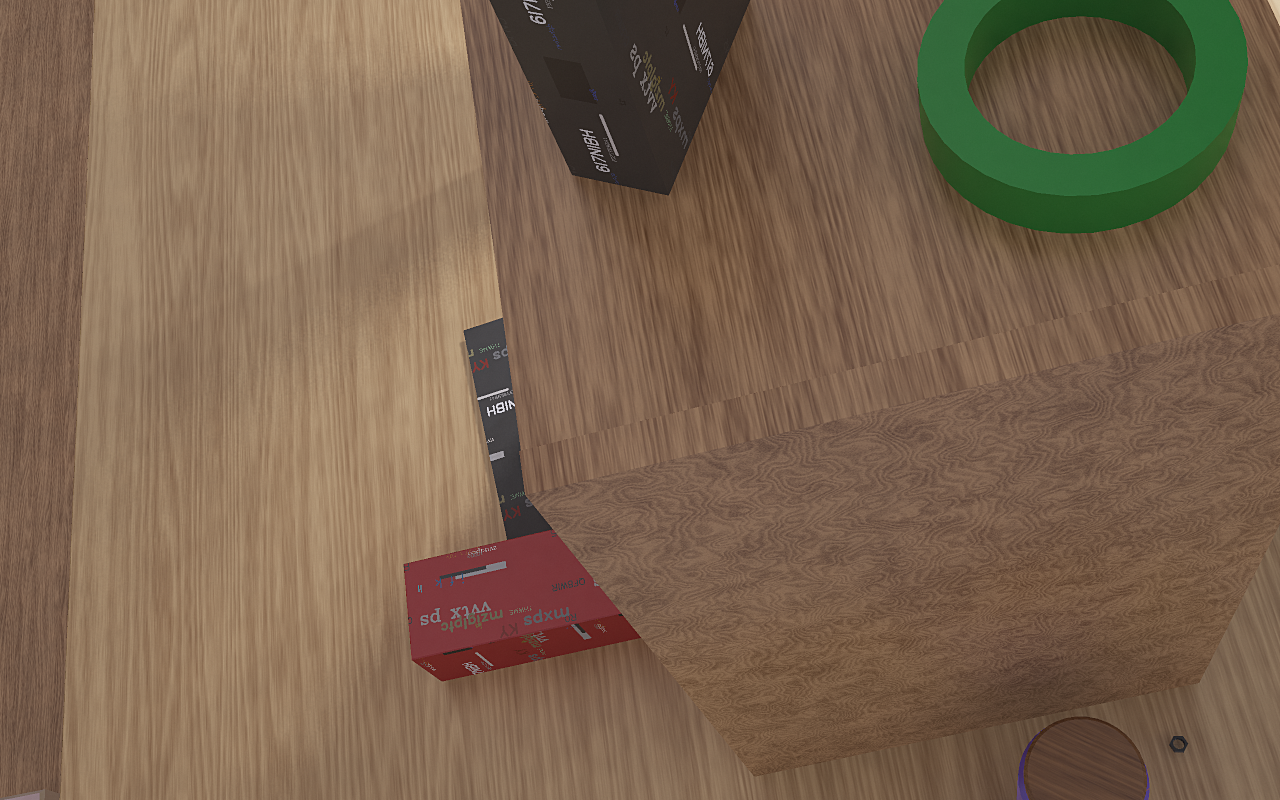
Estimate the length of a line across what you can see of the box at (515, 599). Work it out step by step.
Actual size ≈ 8.8 cm
Edge pixels: (502, 541), (529, 661)
Size in the image = √((529 − 502)² + (661 − 541)²) = 123 px
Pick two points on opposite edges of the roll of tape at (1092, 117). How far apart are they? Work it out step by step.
Actual size ≈ 10.2 cm
Edge pixels: (920, 117), (1236, 117)
Size in the image = 1236 − 920 = 316 px
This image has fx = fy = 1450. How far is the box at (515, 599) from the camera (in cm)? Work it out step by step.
Distance = focal length × actual size ÷ size in the image = 1450 × 8.8 ÷ 123 = 103.7 cm
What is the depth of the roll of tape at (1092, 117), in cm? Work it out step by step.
Distance = focal length × actual size ÷ size in the image = 1450 × 10.2 ÷ 316 = 46.8 cm
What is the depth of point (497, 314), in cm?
116.6
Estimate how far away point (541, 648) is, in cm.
101.2
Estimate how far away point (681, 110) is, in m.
0.53
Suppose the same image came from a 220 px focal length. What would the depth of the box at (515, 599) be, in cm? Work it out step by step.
Distance = focal length × actual size ÷ size in the image = 220 × 8.8 ÷ 123 = 15.7 cm
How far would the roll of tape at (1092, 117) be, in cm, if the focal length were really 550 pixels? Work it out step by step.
Distance = focal length × actual size ÷ size in the image = 550 × 10.2 ÷ 316 = 17.8 cm
